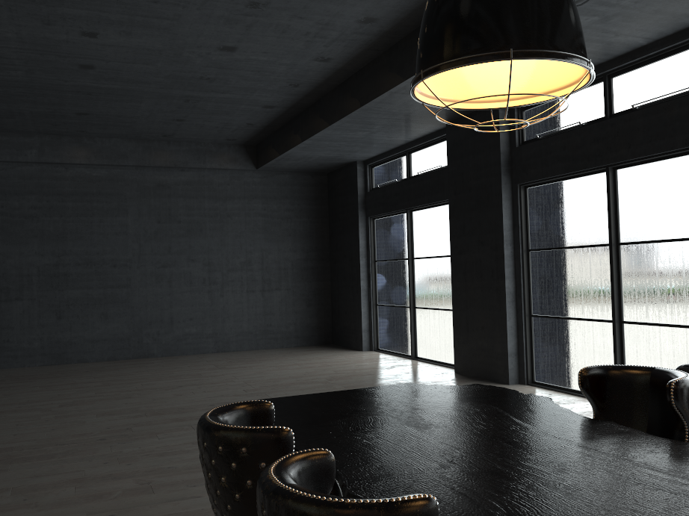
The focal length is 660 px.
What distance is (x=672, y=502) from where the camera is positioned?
1719 mm

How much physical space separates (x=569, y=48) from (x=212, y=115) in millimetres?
9924

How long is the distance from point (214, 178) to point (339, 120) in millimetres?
4854

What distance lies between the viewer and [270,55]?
8365mm

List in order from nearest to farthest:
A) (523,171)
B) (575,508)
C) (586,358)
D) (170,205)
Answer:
(575,508), (586,358), (523,171), (170,205)

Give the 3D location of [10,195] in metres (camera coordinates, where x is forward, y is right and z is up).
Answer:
(12.35, -6.20, 1.17)

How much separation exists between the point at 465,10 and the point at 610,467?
4.87ft

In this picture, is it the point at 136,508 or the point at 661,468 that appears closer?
the point at 661,468

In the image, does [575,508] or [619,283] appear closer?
[575,508]

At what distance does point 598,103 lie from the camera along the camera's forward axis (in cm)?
762

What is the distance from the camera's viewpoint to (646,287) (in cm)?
703

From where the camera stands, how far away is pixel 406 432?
2559 millimetres

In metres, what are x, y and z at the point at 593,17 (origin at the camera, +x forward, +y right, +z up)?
(6.02, 2.27, 2.20)

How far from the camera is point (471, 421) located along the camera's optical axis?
8.91 ft

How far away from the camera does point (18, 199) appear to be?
12.4 metres

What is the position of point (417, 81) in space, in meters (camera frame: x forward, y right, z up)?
(2.21, 0.24, 0.59)

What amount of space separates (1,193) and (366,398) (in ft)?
36.9

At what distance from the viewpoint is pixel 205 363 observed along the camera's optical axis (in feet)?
39.7

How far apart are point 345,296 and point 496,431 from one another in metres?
11.4

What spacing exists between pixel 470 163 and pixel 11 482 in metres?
6.95

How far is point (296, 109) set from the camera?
36.4ft

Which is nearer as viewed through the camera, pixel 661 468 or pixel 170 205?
pixel 661 468

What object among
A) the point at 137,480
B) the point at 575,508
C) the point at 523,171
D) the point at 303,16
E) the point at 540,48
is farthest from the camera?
the point at 523,171
